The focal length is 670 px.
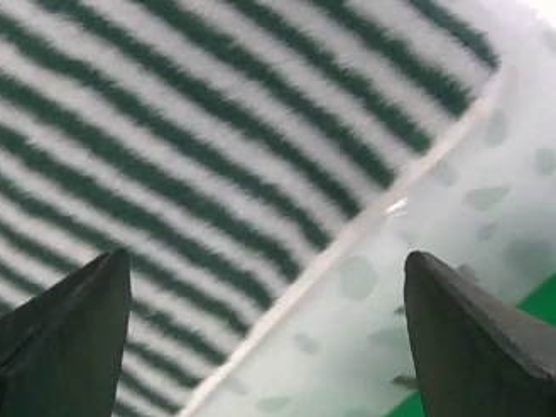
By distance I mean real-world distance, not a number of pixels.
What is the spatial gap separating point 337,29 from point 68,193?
0.103m

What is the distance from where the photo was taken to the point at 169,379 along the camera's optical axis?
0.865 ft

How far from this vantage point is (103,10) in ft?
0.637

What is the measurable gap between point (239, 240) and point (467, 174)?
0.262ft

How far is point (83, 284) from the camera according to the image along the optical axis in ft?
0.387

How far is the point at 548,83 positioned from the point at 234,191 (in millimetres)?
104

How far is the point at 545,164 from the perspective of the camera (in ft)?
0.702

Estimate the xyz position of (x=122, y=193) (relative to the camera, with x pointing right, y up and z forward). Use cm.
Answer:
(-5.2, 0.5, 22.1)

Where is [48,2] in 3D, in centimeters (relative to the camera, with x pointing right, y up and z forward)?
(-6.8, 6.1, 19.3)

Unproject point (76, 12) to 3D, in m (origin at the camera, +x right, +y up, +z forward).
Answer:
(-0.060, 0.058, 0.195)

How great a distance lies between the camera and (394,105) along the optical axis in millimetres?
205

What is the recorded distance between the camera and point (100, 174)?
218 millimetres

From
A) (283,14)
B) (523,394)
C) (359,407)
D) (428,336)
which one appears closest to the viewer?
(523,394)

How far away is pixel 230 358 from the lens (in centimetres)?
26.0

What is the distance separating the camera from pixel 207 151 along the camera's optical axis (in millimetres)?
214

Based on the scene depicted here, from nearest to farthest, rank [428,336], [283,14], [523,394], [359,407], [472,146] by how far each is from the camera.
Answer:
1. [523,394]
2. [428,336]
3. [283,14]
4. [472,146]
5. [359,407]

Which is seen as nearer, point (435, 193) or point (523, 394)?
point (523, 394)

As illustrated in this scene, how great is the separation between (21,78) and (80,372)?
12.5 cm

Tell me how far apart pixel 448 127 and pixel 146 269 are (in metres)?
0.114

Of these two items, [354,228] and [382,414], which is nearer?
[354,228]

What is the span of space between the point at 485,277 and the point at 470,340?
0.464 ft

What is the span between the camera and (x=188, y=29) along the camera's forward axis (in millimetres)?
196

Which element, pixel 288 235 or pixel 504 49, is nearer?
pixel 504 49
